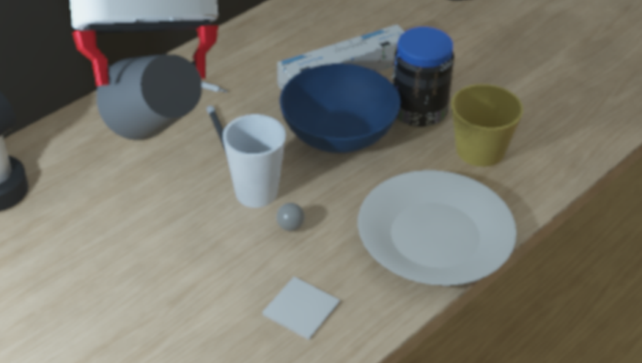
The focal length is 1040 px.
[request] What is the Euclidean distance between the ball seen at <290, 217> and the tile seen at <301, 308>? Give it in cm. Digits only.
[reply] 12
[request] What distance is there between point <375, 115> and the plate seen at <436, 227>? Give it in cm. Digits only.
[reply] 21
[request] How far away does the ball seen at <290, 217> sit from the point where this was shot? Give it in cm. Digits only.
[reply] 125
